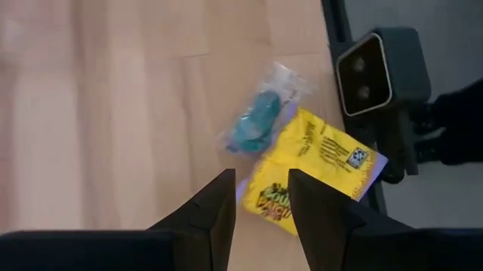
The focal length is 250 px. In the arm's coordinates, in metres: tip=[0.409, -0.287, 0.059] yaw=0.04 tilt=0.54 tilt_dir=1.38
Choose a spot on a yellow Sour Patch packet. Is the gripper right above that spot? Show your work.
Yellow Sour Patch packet: pixel (315, 149)
Where the gripper would land: (252, 180)
Offset right in the picture ≈ 0.039 m
Offset up in the picture ≈ 0.018 m
Picture right, in the arm's axes = (cos(yaw), sin(yaw)) = (cos(0.04), sin(0.04)) = (0.999, 0.040)
Picture up, in the arm's axes = (-sin(yaw), cos(yaw)) = (-0.040, 0.999)
Move = offset right × picture right + offset up × picture up = 0.039 × (0.999, 0.040) + 0.018 × (-0.040, 0.999) = (0.038, 0.020) m
Goal = tip + move = (0.409, -0.287) + (0.038, 0.020) = (0.447, -0.267) m
Length of the move = √(0.038² + 0.020²) = 0.043 m
Lined up (within 0.02 m)? 0.043 ≥ 0.02, so no
